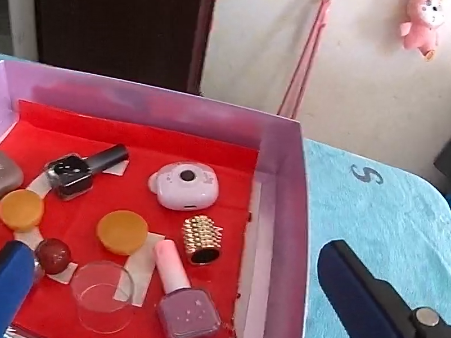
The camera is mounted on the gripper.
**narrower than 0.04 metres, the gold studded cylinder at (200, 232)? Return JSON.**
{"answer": true}

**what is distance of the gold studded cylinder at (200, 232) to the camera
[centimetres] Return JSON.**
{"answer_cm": 24.1}

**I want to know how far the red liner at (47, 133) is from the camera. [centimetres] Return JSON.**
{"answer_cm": 33.9}

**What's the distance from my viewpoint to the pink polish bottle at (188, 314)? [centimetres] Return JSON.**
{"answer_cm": 19.5}

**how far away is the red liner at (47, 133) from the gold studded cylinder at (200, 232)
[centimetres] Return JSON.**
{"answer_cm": 19.4}

